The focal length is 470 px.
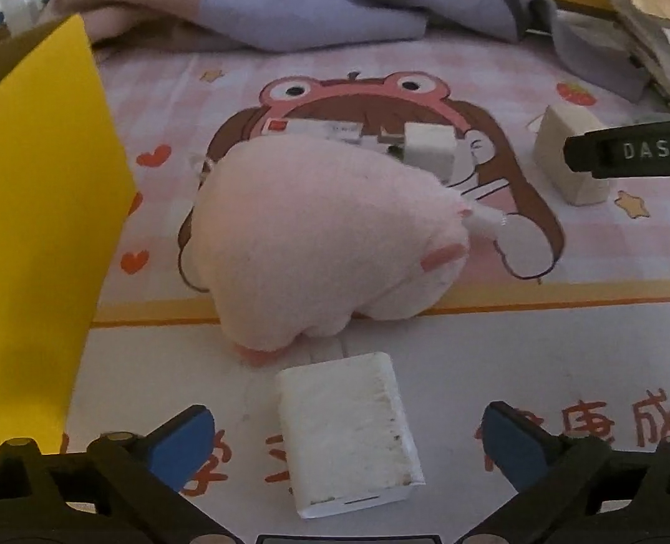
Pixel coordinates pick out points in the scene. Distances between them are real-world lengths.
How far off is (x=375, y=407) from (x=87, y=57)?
20.4 cm

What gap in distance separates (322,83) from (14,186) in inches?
9.68

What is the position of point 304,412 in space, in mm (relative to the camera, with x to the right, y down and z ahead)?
(-10, 47, 151)

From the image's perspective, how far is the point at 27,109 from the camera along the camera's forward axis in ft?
0.48

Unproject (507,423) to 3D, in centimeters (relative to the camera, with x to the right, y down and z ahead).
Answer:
(4.7, 4.1, 11.6)

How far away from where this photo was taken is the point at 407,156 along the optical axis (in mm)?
245

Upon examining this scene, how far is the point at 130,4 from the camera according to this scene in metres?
0.35

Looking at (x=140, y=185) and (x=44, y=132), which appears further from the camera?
(x=140, y=185)

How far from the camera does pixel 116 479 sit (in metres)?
0.07

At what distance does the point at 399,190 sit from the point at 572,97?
0.887 feet

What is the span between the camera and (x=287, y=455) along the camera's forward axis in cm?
14.5

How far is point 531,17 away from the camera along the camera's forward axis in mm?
373

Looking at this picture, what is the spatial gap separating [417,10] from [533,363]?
0.34 m

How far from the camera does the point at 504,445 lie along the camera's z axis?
0.381 ft

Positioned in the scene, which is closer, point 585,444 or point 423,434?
point 585,444

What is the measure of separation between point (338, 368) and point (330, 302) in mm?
25

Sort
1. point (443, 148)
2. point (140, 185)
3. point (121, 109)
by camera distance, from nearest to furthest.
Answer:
point (443, 148), point (140, 185), point (121, 109)

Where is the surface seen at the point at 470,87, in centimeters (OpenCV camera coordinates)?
(10.3, -14.5, 33.2)

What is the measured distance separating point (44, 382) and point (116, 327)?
0.163 ft

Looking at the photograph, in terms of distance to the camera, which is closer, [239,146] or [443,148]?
[239,146]

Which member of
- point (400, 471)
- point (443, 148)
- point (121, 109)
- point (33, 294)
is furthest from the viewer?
point (121, 109)

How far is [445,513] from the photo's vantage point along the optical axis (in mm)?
151

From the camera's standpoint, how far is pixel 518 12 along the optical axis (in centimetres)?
37.5
